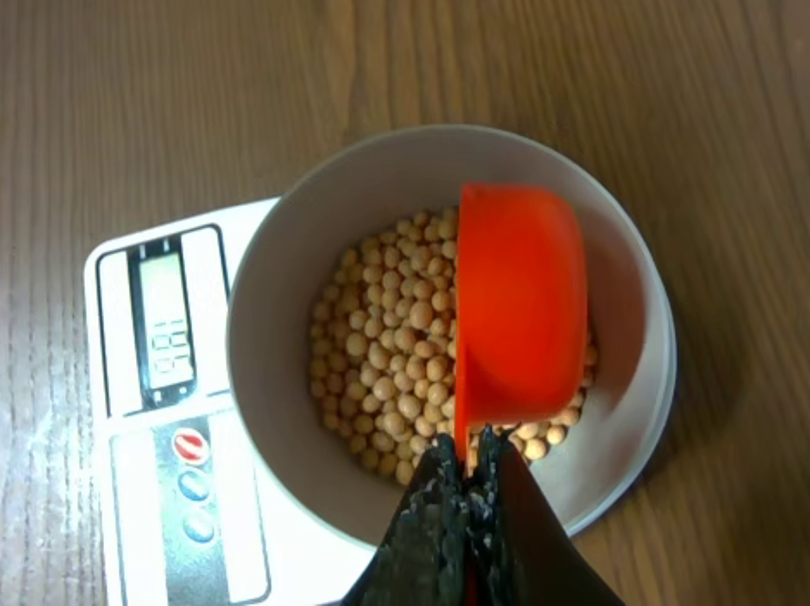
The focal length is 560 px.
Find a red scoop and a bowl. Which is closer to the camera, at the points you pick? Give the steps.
Red scoop: at (518, 259), depth ≈ 12.4 cm
Bowl: at (396, 175), depth ≈ 17.8 cm
Depths: 12.4 < 17.8
Answer: red scoop
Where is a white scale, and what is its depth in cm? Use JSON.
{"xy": [211, 537], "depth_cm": 19.8}
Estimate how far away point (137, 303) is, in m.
0.22
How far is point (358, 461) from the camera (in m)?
0.18
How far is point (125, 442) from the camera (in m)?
0.21
